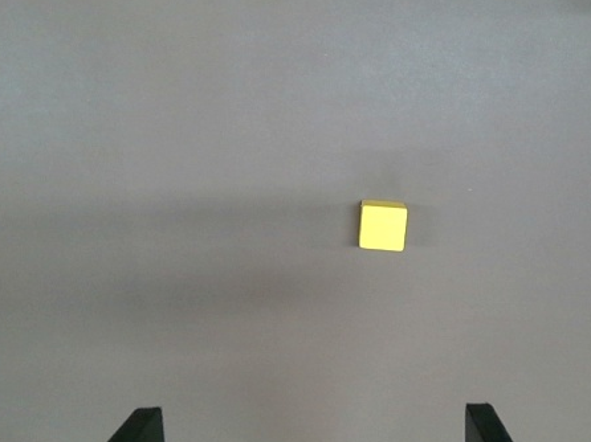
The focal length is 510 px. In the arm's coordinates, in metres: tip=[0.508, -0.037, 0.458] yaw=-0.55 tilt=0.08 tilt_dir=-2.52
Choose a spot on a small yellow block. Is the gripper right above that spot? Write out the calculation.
Small yellow block: pixel (382, 219)
Where the gripper would land: (347, 206)
Gap right in the image ≈ 0.040 m
Gap up in the image ≈ -0.007 m
Image right, in the arm's axes = (cos(yaw), sin(yaw)) = (cos(-0.55), sin(-0.55)) = (0.853, -0.523)
Image up, in the arm's axes = (-sin(yaw), cos(yaw)) = (0.523, 0.853)
Move = gap right * image right + gap up * image up = 0.040 * (0.853, -0.523) + (-0.007) * (0.523, 0.853) = (0.030, -0.027) m
Target = tip + move = (0.508, -0.037) + (0.030, -0.027) = (0.538, -0.064) m
Distance to move = sqrt(0.030^2 + (-0.027)^2) = 0.040 m
Lined up (within 0.02 m)? 0.040 >= 0.02, so no
